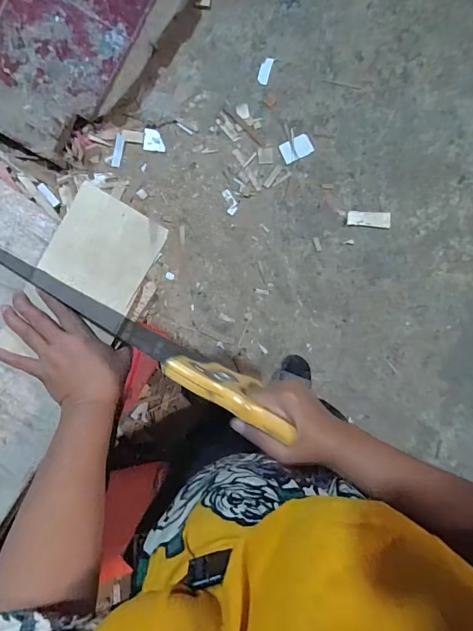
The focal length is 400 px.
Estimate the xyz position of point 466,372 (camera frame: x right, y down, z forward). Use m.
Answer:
(0.717, 0.177, 1.249)

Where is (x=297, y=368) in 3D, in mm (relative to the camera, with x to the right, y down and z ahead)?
(185, 161, 1211)

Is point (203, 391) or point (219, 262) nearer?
point (203, 391)

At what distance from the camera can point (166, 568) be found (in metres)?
0.342

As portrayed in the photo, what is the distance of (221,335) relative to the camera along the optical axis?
1.203m

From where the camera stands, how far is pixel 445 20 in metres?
1.099

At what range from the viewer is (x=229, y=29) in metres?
1.076

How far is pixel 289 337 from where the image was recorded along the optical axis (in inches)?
47.39

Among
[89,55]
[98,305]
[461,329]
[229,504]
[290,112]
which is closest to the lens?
[229,504]

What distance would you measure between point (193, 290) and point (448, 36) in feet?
3.248

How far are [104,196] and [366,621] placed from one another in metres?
0.442

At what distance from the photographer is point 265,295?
118.9 cm

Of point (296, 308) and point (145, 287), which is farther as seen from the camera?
point (296, 308)

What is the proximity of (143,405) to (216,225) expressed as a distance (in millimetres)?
588

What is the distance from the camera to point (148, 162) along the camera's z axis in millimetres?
1115

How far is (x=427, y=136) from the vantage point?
45.08 inches

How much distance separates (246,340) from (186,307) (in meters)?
0.204

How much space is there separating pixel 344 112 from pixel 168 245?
62.0 centimetres

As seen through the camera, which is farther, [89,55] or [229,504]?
[89,55]

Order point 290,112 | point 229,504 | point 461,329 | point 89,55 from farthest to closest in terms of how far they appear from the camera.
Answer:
point 461,329 → point 290,112 → point 89,55 → point 229,504

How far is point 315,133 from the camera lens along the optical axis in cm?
112.4

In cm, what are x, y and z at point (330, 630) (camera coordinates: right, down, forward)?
(5.0, 16.9, 21.4)

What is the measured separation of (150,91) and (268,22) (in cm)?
36.6
